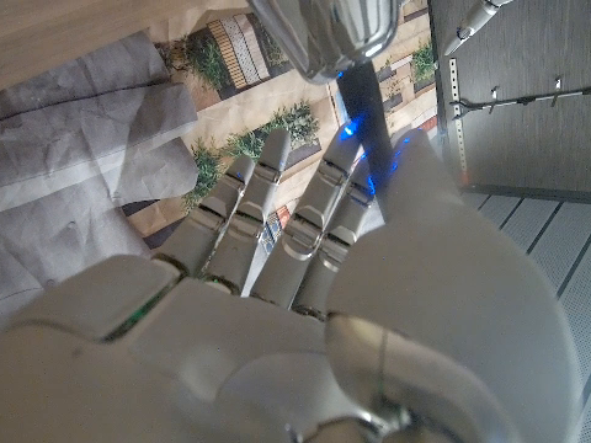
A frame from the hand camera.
Quick check: how far is the point at (495, 186) from the point at (137, 65)? (Unit: centimetres) Format: JSON

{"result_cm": 241.7}

Please tell me the depth of the point at (495, 186) as seen from the camera. (Unit: centimetres) Format: JSON

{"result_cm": 212.6}

What is the Euclidean distance between the point at (255, 139) and the point at (122, 149)? (Unit: centimetres) Format: JSON

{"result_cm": 26.8}

Looking at this photo, is the point at (255, 139) or the point at (15, 198) farther from where the picture was taken? Format: JSON

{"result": "point at (255, 139)"}

In terms of distance to the camera, which is greater: the point at (590, 231) or the point at (137, 65)? Format: JSON

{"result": "point at (590, 231)"}

Measure the point at (15, 198) to the point at (83, 218), straight line. (Unit: centimetres) Format: JSON

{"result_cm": 9.3}

what depth is the point at (122, 149) at
(Unit: centimetres) Format: JSON

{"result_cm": 51.7}

